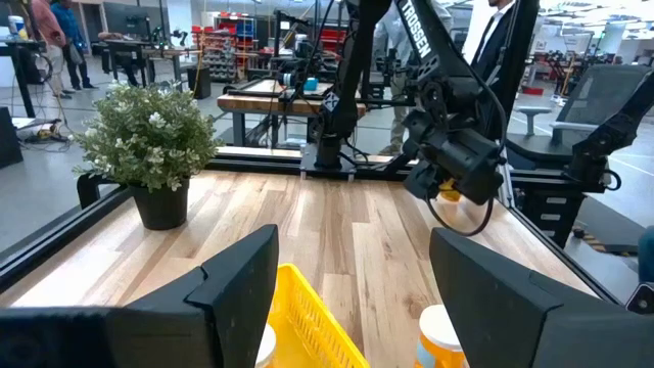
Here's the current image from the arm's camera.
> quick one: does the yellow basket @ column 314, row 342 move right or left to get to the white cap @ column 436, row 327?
right
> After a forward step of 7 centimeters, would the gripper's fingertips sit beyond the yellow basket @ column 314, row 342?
No.
